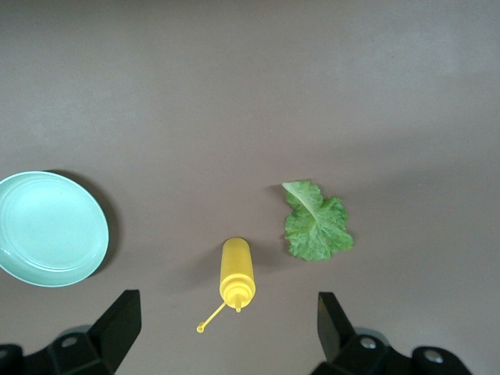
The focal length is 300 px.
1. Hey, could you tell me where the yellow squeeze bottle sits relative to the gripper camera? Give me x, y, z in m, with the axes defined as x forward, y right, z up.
0.387, -0.019, -0.128
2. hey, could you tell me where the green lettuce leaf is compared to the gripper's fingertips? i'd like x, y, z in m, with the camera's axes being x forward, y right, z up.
0.357, 0.123, -0.019
